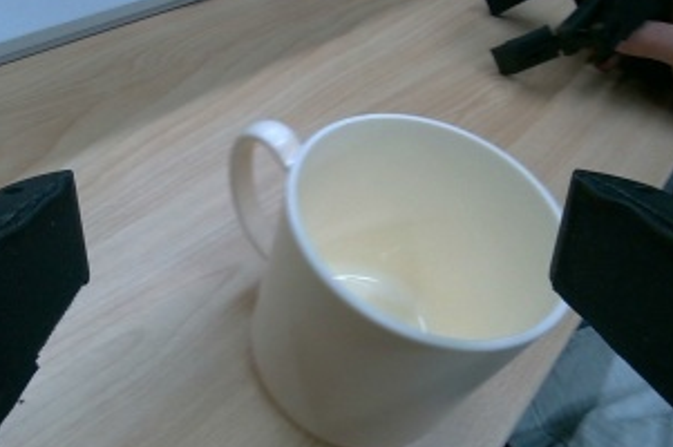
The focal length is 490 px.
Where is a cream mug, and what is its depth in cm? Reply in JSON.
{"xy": [408, 298], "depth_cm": 20.9}
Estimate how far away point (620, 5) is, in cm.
31.0
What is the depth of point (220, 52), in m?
0.325
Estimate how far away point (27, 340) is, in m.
0.067
